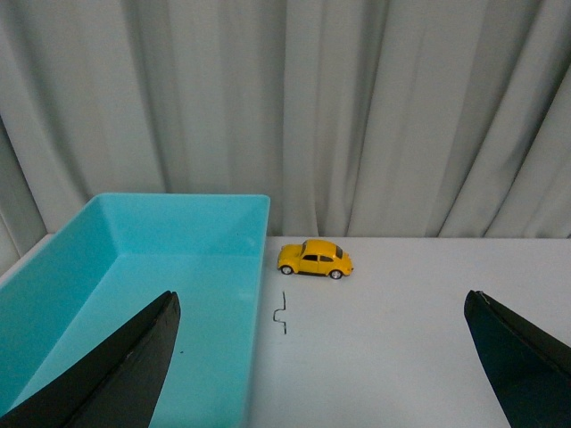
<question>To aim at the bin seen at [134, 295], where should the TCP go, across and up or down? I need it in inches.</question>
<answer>Left: 8.2 in / down: 9.9 in.</answer>
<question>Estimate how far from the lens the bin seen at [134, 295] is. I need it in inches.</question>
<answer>18.4 in.</answer>
